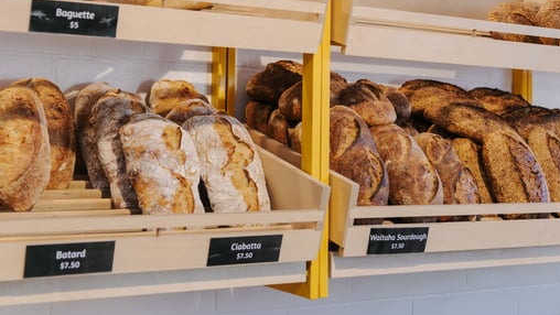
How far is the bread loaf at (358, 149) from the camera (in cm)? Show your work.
Edges: (331, 108), (376, 205)
Physical size ≈ 21.9 cm
Size in pixels = √((376 − 331)² + (205 − 108)²) = 107 px
Focal length ≈ 770 px
Depth = focal length × physical size / size in pixels = 770 × 21.9 / 107 = 157.6 cm
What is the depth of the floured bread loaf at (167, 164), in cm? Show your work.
Edges: (152, 114), (152, 215)
Physical size ≈ 17.9 cm
Size in pixels = 215 − 114 = 101 px
Depth = focal length × physical size / size in pixels = 770 × 17.9 / 101 = 136.5 cm
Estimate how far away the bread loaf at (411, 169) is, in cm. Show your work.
Edges: (393, 123), (415, 204)
Physical size ≈ 17.5 cm
Size in pixels = √((415 − 393)² + (204 − 123)²) = 84 px
Depth = focal length × physical size / size in pixels = 770 × 17.5 / 84 = 160.4 cm
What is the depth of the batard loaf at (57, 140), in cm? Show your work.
Edges: (29, 78), (68, 187)
Physical size ≈ 22.3 cm
Size in pixels = √((68 − 29)² + (187 − 78)²) = 116 px
Depth = focal length × physical size / size in pixels = 770 × 22.3 / 116 = 148.0 cm
